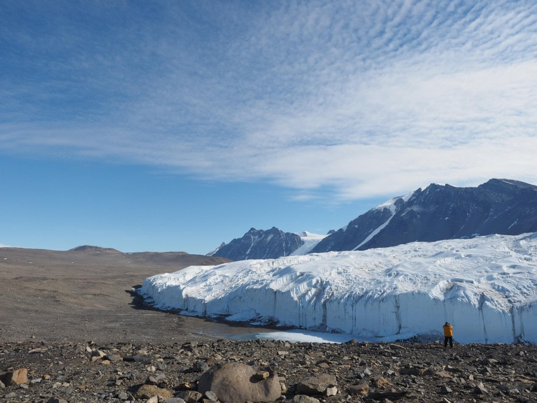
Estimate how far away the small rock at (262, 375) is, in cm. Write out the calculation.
Edge pixels: (253, 375), (269, 376)
Physical size ≈ 25.7 cm
Size in the image = √((269 - 253)² + (376 - 375)²) = 16 px
Focal length ≈ 380 px
Depth = focal length × physical size / size in the image = 380 × 25.7 / 16 = 610.4 cm
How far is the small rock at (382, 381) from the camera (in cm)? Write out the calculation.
Edge pixels: (373, 383), (391, 383)
Physical size ≈ 34.1 cm
Size in the image = 391 - 373 = 18 px
Depth = focal length × physical size / size in the image = 380 × 34.1 / 18 = 719.9 cm
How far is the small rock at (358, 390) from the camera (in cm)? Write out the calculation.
Edge pixels: (348, 388), (369, 389)
Physical size ≈ 35.3 cm
Size in the image = √((369 - 348)² + (389 - 388)²) = 21 px
Depth = focal length × physical size / size in the image = 380 × 35.3 / 21 = 638.8 cm
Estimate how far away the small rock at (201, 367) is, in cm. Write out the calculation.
Edge pixels: (192, 367), (209, 367)
Physical size ≈ 34.3 cm
Size in the image = 209 - 192 = 17 px
Depth = focal length × physical size / size in the image = 380 × 34.3 / 17 = 766.7 cm
